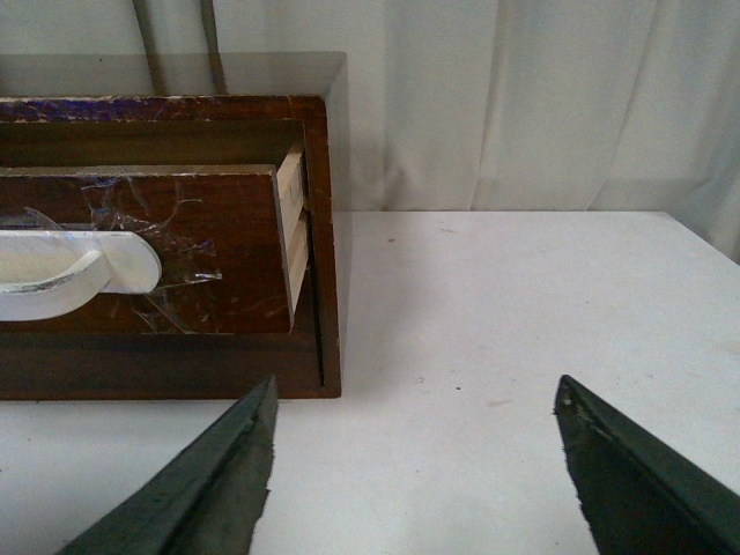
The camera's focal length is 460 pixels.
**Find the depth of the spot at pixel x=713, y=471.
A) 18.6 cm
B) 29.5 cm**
B

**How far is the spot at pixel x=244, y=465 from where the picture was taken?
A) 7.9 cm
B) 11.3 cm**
A

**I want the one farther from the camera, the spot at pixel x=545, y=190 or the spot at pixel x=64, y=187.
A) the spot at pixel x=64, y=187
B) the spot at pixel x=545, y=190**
B

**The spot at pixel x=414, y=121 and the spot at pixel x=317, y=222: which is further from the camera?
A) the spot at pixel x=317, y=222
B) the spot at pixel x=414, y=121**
B

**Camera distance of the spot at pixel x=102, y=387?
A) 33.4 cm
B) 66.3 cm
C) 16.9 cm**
A

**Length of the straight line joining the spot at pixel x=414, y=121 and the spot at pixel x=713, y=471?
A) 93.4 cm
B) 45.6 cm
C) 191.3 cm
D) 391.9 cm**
B

